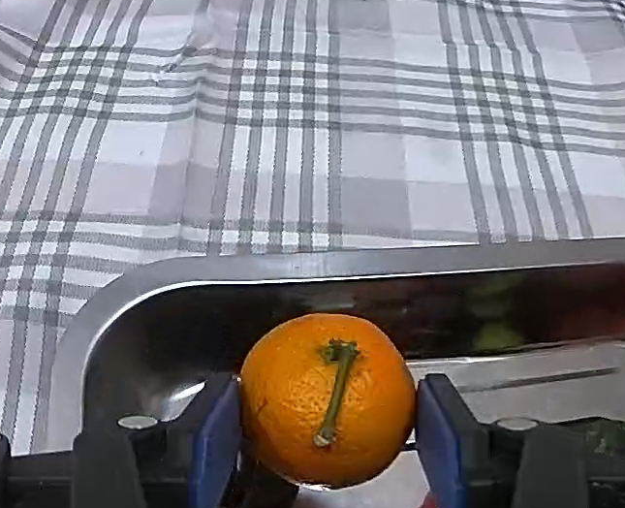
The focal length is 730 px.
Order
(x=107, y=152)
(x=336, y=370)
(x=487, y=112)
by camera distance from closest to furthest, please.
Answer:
(x=336, y=370)
(x=107, y=152)
(x=487, y=112)

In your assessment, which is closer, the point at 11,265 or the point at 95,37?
the point at 11,265

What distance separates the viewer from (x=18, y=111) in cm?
29.1

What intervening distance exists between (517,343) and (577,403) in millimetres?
32

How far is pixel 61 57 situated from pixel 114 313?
0.149 meters

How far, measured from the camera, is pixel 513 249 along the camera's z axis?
0.250m

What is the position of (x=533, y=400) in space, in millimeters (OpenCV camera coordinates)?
(80, 54, 250)

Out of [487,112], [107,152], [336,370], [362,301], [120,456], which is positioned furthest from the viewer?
[487,112]

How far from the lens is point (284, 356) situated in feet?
0.504

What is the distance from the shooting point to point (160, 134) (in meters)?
0.289

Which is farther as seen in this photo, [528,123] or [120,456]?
[528,123]

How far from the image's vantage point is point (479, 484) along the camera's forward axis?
9.8cm

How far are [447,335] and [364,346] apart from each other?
10.7cm

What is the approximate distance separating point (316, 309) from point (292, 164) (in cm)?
6.9

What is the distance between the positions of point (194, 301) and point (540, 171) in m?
0.152

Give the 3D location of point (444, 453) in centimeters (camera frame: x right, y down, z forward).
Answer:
(2.1, 3.3, 11.4)

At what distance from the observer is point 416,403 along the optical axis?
0.149 m

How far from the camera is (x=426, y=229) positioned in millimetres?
269

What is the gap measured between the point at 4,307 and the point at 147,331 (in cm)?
5.4

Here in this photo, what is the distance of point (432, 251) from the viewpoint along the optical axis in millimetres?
248

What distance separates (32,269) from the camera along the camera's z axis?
9.63 inches

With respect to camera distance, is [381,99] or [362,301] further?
[381,99]

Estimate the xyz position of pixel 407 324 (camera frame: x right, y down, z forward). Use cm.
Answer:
(3.3, 2.4, 24.9)
